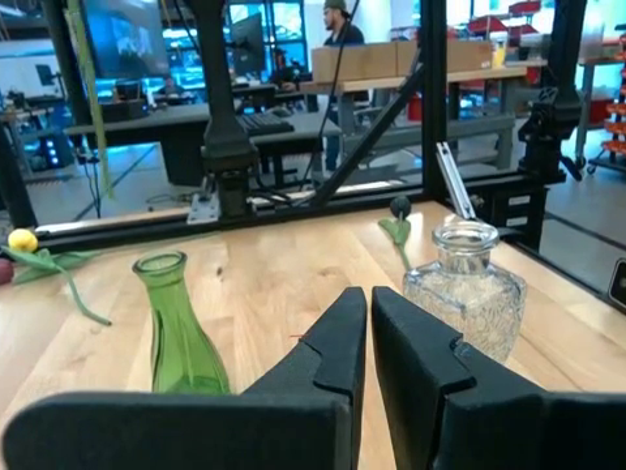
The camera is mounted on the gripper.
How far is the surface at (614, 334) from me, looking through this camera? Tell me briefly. Somewhere near 368 mm.
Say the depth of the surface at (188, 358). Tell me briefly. Depth: 308 mm.
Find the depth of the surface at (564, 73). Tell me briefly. Estimated at 737 mm.
